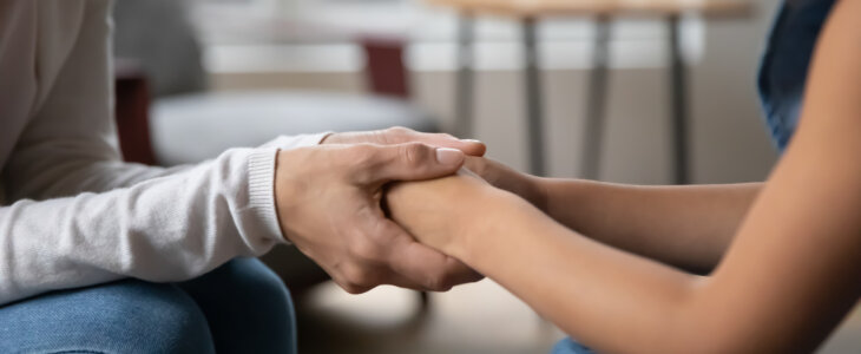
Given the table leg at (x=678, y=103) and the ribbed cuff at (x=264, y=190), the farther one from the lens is the table leg.
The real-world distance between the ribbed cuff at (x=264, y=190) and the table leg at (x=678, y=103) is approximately 1.87 metres.
